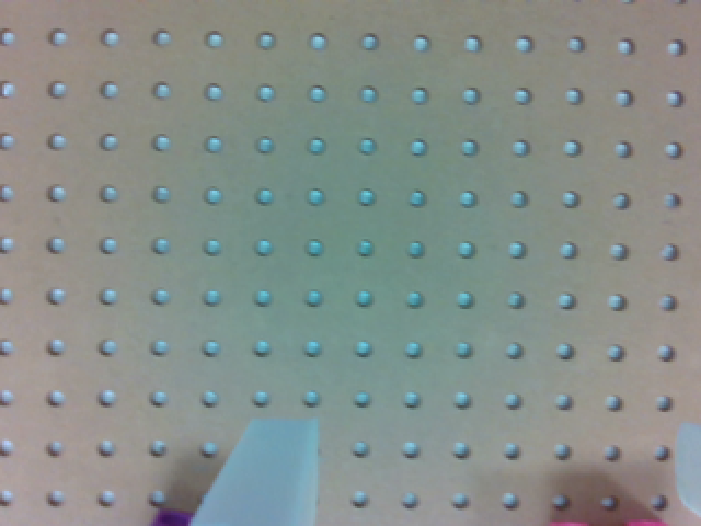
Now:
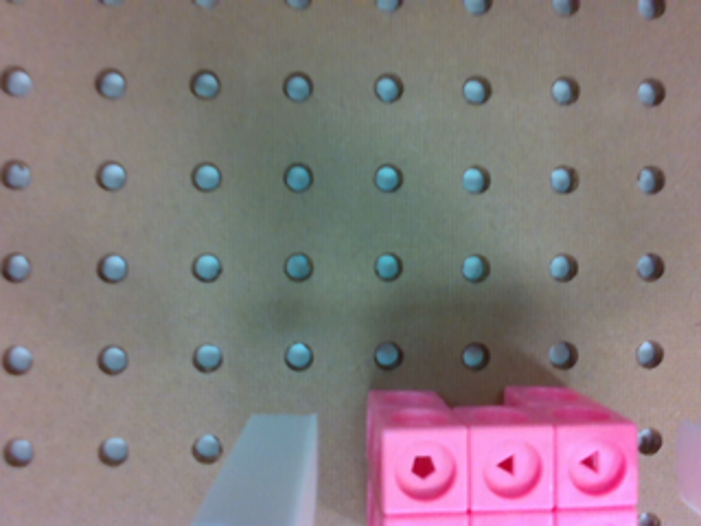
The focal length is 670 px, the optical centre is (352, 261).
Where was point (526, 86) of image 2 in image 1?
[594, 352]
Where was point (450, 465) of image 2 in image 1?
out of view
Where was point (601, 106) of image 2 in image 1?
[636, 362]
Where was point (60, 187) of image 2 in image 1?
[347, 405]
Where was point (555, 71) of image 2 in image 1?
[610, 343]
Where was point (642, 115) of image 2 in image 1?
[659, 367]
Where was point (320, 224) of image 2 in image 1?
[481, 426]
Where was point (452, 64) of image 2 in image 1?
[553, 340]
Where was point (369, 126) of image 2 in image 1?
[508, 373]
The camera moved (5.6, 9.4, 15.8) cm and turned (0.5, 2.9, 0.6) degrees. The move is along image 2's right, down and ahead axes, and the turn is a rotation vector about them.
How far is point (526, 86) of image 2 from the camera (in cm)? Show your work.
Match in image 1: (594, 352)
Lens distortion: small
With the camera's turn undone = (594, 352) rotated by (-0.5, -2.9, -0.6) degrees = (558, 354)
Shift in y = 354 − 86 = 268 px
Pixels from centre = 354 − 261 = 93 px
Depth = (focal length × move down − pixels from centre × move ahead) / shift = (670 × 9.4 − 93 × 15.8) / 268 = (6298 − 1469.4) / 268 = 4828.6 / 268 = 18.0 cm
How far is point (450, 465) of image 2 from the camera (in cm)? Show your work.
Match in image 1: out of view, so can't triangulate
Depth ≈ 14.5 cm
